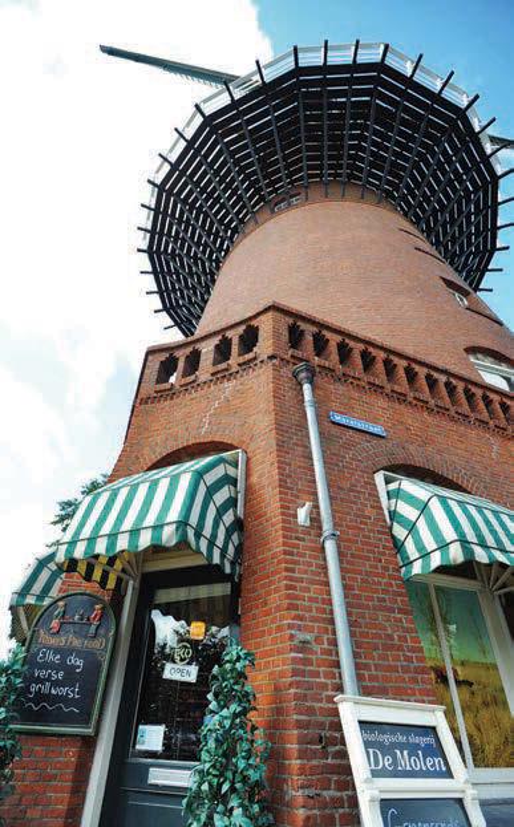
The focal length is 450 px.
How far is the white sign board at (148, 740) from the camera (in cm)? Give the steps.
Opposite edges: (136, 738), (163, 738)
True span ≈ 26.0 cm
Apparent span = 163 - 136 = 27 px
Distance = focal length × true span / apparent span = 450 × 26.0 / 27 = 433.3 cm
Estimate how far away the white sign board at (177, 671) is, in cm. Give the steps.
Opposite edges: (163, 670), (197, 674)
True span ≈ 34.5 cm
Apparent span = √((197 - 163)² + (674 - 670)²) = 34 px
Distance = focal length × true span / apparent span = 450 × 34.5 / 34 = 456.6 cm
